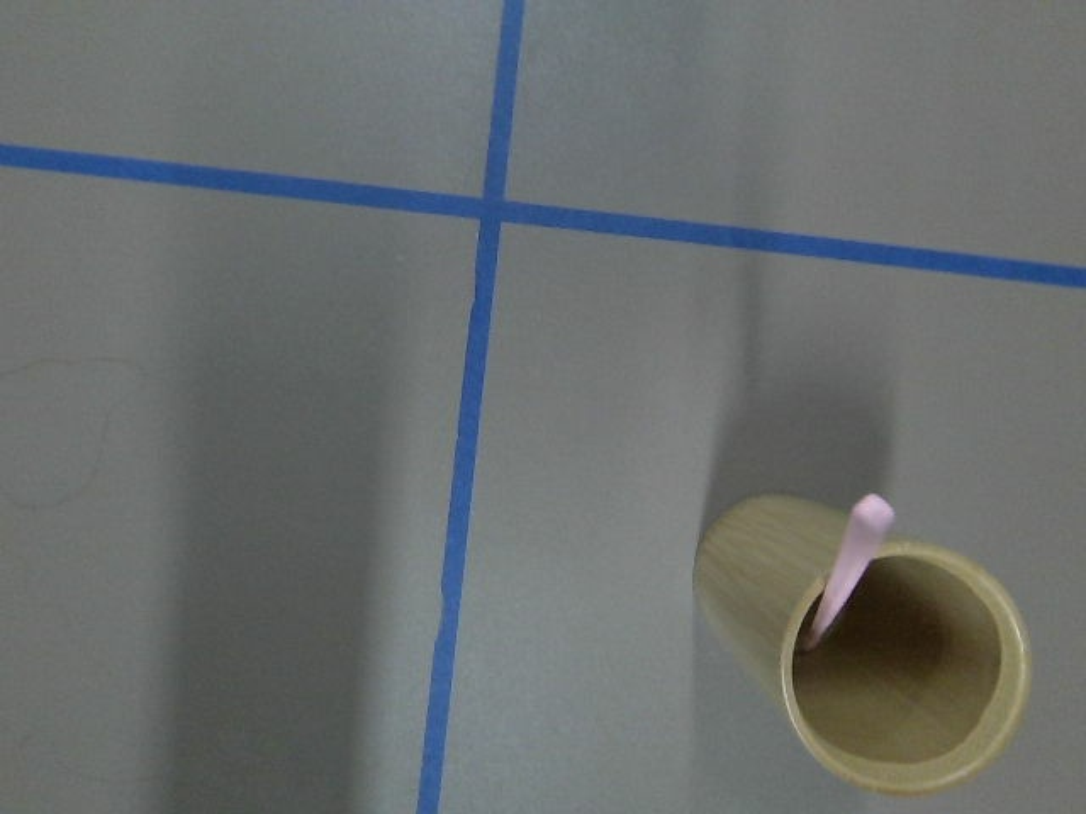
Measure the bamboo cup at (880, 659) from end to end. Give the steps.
Physical span ≈ 13.7 cm
Endpoints: (696, 593), (1022, 711)
Span in the image = √((1022 − 696)² + (711 − 593)²) = 347 px
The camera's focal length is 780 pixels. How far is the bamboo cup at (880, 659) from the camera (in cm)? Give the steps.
Depth = focal length × physical span / span in the image = 780 × 13.7 / 347 = 30.8 cm
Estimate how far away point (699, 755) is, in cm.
38.0
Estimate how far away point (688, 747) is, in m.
0.380
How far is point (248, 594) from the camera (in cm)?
37.1
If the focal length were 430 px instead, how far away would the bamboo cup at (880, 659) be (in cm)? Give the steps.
Depth = focal length × physical span / span in the image = 430 × 13.7 / 347 = 17.0 cm
